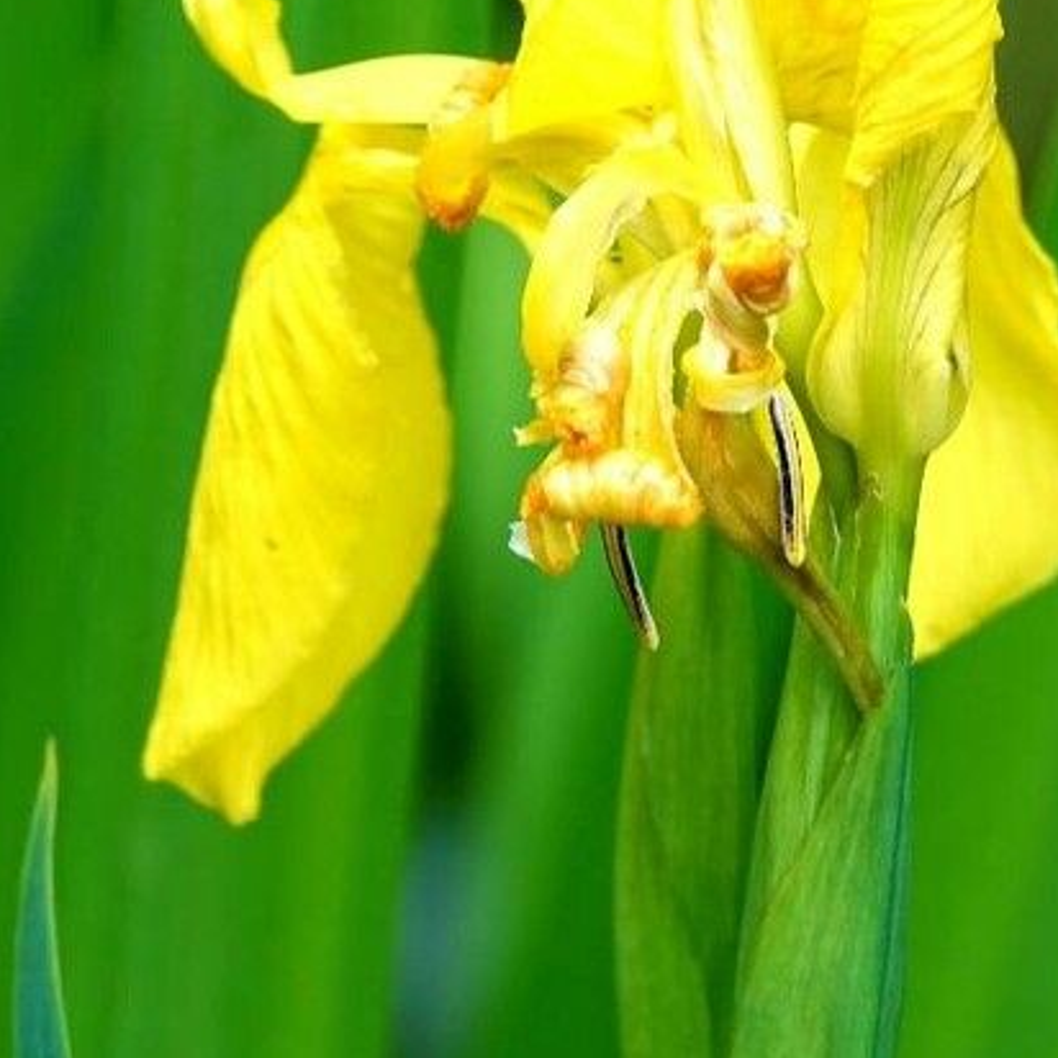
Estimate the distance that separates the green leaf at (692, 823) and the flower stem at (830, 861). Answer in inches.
roughly 0.8 inches

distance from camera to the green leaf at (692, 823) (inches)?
roughly 13.7 inches

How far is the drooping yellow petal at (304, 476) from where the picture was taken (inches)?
roughly 13.9 inches

